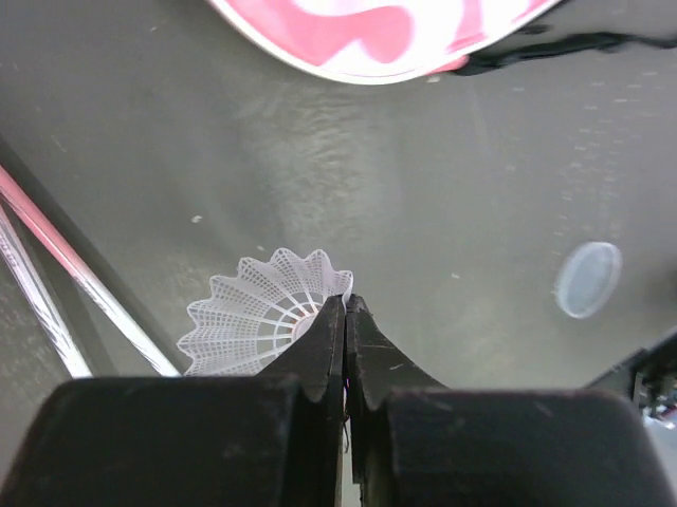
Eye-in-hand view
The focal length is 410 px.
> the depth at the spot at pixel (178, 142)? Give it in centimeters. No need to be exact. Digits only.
18
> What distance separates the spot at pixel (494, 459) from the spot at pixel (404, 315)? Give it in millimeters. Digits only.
240
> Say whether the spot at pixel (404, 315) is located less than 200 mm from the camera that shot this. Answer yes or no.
no
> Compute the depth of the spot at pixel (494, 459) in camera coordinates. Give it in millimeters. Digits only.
30
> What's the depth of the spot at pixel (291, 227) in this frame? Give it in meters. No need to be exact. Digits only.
0.21
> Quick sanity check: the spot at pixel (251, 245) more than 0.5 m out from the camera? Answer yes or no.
no
